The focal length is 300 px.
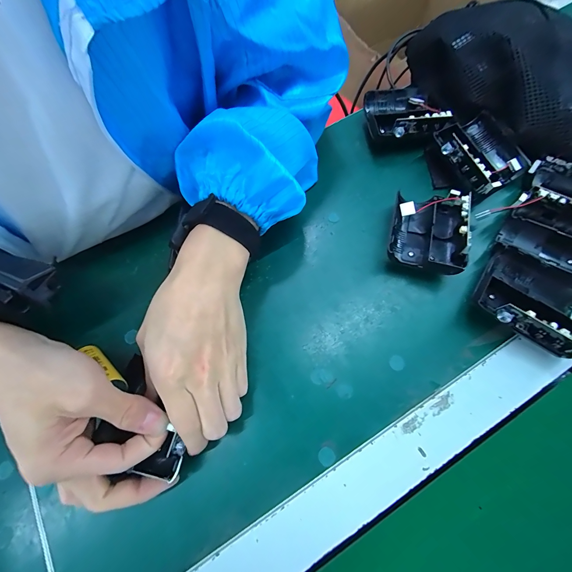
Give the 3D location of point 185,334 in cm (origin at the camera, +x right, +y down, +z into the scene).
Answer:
(-7.0, 3.4, 20.7)

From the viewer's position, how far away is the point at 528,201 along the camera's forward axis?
264mm

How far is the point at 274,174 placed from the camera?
0.223m

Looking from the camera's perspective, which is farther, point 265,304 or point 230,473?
point 265,304

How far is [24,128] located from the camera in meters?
0.175

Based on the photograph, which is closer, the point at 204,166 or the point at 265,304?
the point at 204,166

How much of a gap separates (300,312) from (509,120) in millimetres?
286

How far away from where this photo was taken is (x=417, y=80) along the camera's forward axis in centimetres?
36.1

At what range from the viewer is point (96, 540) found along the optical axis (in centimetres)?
22.2

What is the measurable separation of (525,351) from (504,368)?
24 millimetres

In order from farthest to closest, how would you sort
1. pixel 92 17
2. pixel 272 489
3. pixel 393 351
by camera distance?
pixel 393 351, pixel 272 489, pixel 92 17

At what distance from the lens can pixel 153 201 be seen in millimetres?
292

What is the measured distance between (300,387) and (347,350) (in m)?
0.053

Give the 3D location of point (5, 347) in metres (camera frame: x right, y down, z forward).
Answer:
(-0.171, 0.038, 0.180)

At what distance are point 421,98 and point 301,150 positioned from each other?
0.187 meters

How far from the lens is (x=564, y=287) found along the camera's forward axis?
0.250m

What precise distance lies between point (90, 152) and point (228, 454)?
0.249 meters

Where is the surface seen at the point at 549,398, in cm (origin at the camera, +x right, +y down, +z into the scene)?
(59.6, 25.4, 67.2)

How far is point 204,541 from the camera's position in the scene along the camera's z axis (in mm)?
218

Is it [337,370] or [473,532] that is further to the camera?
[473,532]

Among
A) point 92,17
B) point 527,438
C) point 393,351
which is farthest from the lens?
point 527,438

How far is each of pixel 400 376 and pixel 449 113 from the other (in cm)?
27.7

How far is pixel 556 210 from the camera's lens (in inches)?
10.79
